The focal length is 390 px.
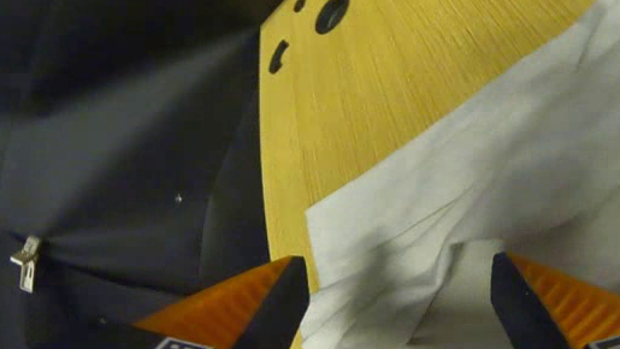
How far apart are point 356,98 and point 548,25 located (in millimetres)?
165

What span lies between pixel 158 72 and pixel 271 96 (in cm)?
24.8

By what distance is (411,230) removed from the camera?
21.8cm

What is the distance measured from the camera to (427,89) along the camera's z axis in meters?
0.246

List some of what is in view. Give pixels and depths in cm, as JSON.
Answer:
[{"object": "black cloth wall", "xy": [107, 11], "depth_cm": 41.1}]

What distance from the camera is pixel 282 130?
393 millimetres

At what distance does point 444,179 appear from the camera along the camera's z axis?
0.208 metres

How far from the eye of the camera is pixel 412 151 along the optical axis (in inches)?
9.24

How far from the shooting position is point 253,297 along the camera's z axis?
12.6cm

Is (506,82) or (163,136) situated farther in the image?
(163,136)

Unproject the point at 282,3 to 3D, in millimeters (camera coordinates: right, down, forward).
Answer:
(-52, -292, 536)

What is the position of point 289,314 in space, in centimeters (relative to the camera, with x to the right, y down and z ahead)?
(-1.0, 6.0, 13.7)

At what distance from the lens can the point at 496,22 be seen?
0.211 metres

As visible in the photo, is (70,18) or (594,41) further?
(70,18)

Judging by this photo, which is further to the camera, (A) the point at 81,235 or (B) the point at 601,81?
(A) the point at 81,235

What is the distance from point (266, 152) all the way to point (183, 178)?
28.5cm

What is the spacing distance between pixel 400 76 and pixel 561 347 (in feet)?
0.786

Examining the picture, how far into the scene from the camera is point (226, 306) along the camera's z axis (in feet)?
0.390
